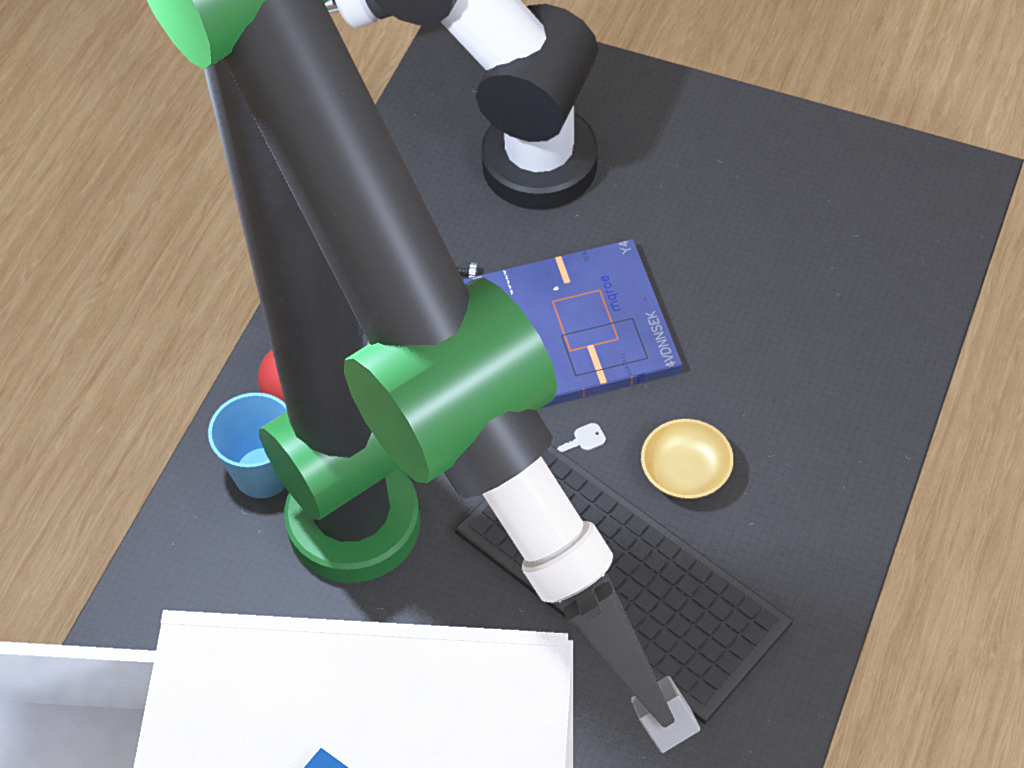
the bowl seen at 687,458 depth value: 6 ft.
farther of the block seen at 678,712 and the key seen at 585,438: The key.
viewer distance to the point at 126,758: 4 ft.
